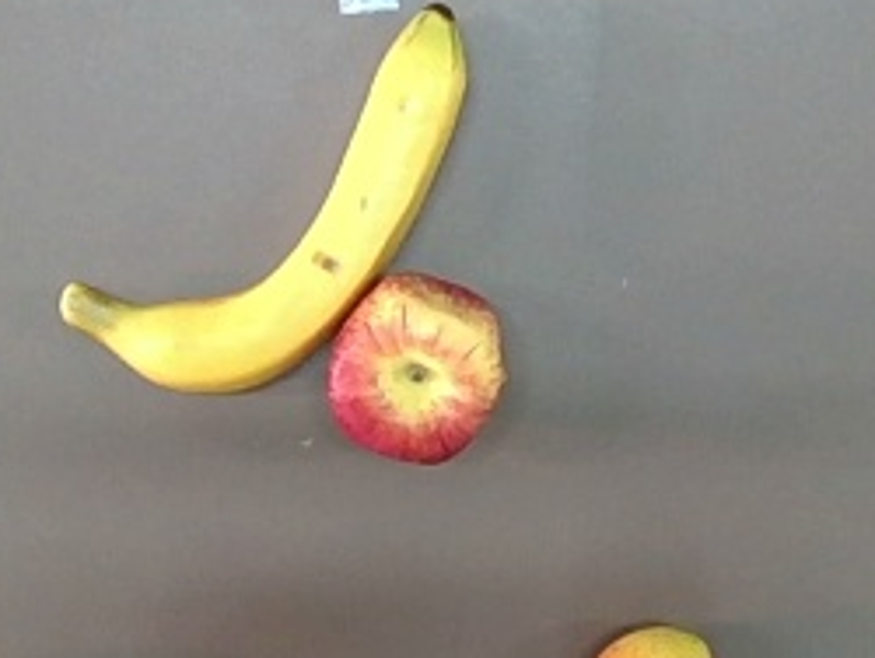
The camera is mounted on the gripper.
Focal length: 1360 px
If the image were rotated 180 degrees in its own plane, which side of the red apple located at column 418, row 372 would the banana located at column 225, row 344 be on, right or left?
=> right
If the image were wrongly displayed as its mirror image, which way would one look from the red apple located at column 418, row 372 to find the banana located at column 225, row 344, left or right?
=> right
